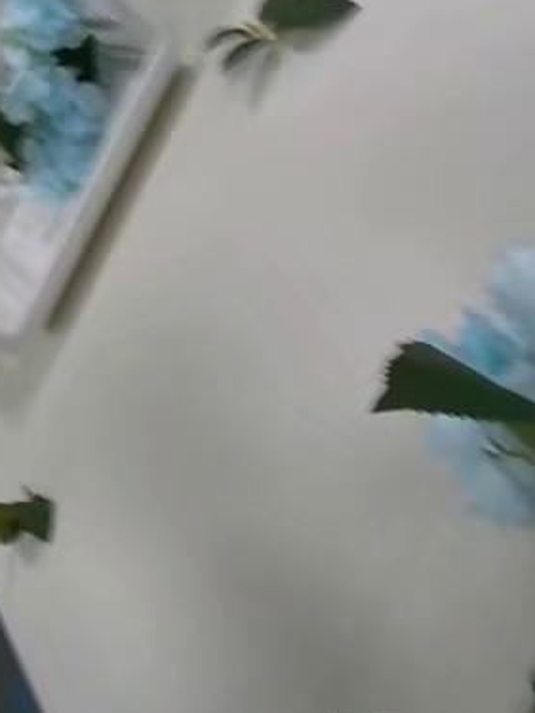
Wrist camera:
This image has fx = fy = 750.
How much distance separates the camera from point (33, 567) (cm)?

Relative to the camera, point (33, 567) sits at a depth of 64.9 cm.

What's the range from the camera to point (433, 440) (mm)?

Point (433, 440) sits 386 mm from the camera.

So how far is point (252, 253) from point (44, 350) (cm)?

The segment joining point (252, 253) and point (44, 350) has a length of 30.2 cm.

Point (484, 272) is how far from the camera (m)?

From the viewpoint of this photo, point (484, 272) is 0.407 m away.

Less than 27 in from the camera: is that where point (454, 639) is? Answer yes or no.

yes

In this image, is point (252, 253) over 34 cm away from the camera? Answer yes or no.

yes

